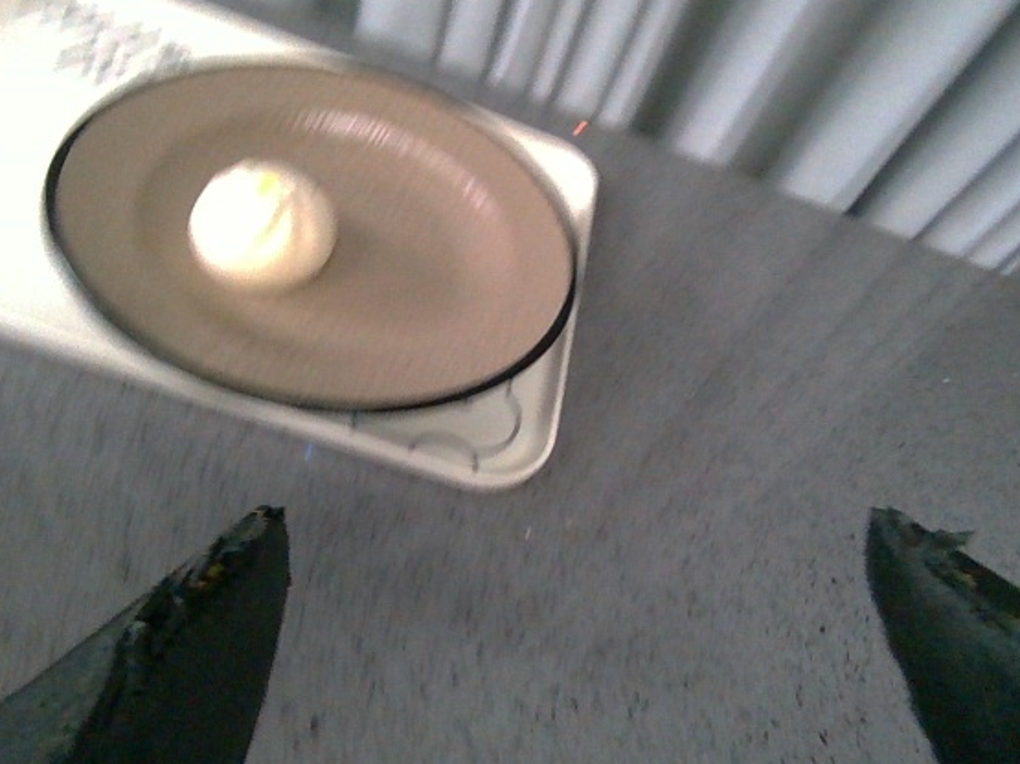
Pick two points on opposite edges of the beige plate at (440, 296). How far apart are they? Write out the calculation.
True size ≈ 21.8 cm
Opposite edges: (48, 211), (575, 262)
Size in pixels = √((575 - 48)² + (262 - 211)²) = 529 px
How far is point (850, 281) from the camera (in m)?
0.519
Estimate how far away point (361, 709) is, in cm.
24.2
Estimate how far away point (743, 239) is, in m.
0.513
